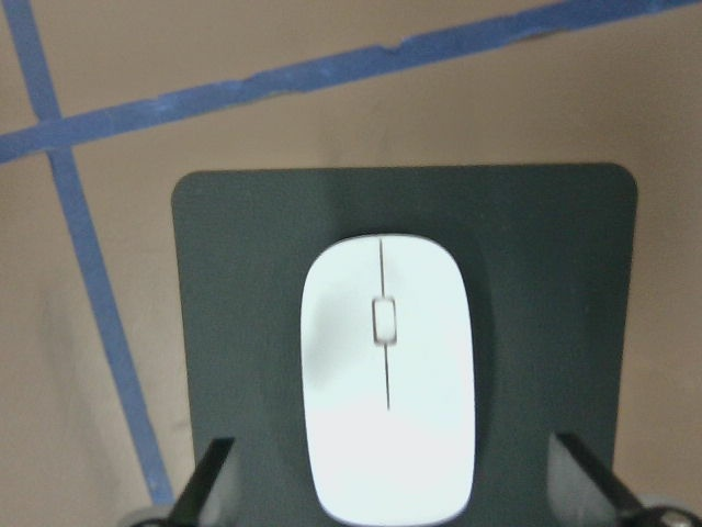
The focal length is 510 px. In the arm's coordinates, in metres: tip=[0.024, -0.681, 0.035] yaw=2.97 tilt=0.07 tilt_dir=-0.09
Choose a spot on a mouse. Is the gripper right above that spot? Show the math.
Mouse: at (387, 385)
Spot straight below the gripper: (390, 421)
Error right in the image ≈ 0.000 m
Error up in the image ≈ 0.013 m
Image right, in the arm's axes = (cos(yaw), sin(yaw)) = (cos(2.97), sin(2.97)) = (-0.985, 0.171)
Image up, in the arm's axes = (-sin(yaw), cos(yaw)) = (-0.171, -0.985)
Move = error right × image right + error up × image up = 0.000 × (-0.985, 0.171) + 0.013 × (-0.171, -0.985) = (-0.002, -0.013) m
Goal = tip + move = (0.024, -0.681) + (-0.002, -0.013) = (0.022, -0.694) m
Length of the move = √((-0.002)² + (-0.013)²) = 0.013 m
Lined up (within 0.02 m)? 0.013 < 0.02, so yes
